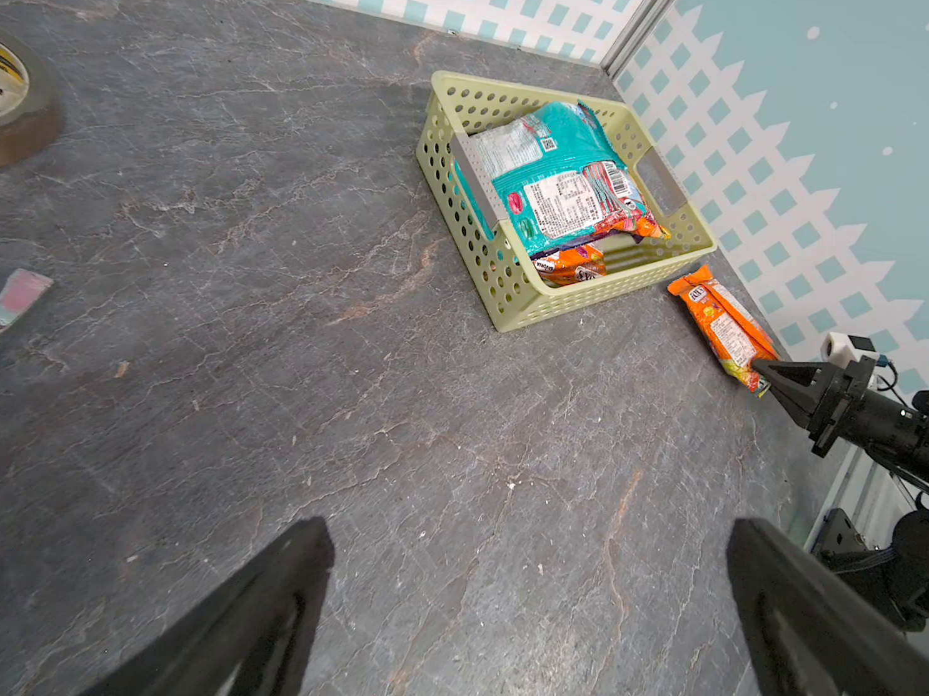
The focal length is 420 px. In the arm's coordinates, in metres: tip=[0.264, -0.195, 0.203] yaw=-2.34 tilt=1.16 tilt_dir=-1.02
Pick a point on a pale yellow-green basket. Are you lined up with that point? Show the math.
Pale yellow-green basket: pixel (472, 104)
Going straight down, the gripper lands at: (350, 595)
Gap right in the image: about 0.015 m
Gap up in the image: about 0.364 m
Image right, in the arm's axes = (cos(yaw), sin(yaw)) = (cos(-2.34), sin(-2.34)) = (-0.696, -0.718)
Image up, in the arm's axes = (-sin(yaw), cos(yaw)) = (0.718, -0.696)
Move = gap right * image right + gap up * image up = 0.015 * (-0.696, -0.718) + 0.364 * (0.718, -0.696) = (0.251, -0.264) m
New position = tip + move = (0.264, -0.195) + (0.251, -0.264) = (0.515, -0.459) m
Length of the move = sqrt(0.251^2 + (-0.264)^2) = 0.364 m
Lined up (within 0.02 m)? 0.364 >= 0.02, so no
